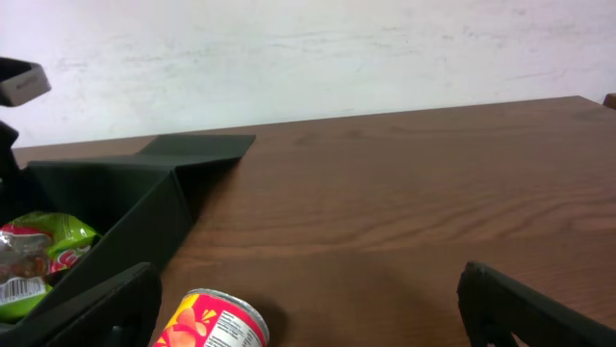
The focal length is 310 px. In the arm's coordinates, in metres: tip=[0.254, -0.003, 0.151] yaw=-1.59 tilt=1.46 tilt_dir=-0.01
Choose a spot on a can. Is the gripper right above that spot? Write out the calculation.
Can: pixel (215, 321)
Spot straight below the gripper: below the image
Gap right in the image ≈ -0.066 m
Gap up in the image ≈ 0.053 m
Image right, in the arm's axes = (cos(yaw), sin(yaw)) = (cos(-1.59), sin(-1.59)) = (-0.019, -1.000)
Image up, in the arm's axes = (-sin(yaw), cos(yaw)) = (1.000, -0.019)
Move = gap right × image right + gap up × image up = -0.066 × (-0.019, -1.000) + 0.053 × (1.000, -0.019) = (0.054, 0.065) m
Target = tip + move = (0.254, -0.003) + (0.054, 0.065) = (0.308, 0.062) m
Length of the move = √(0.054² + 0.065²) = 0.085 m
Lined up (within 0.02 m)? 0.085 ≥ 0.02, so no
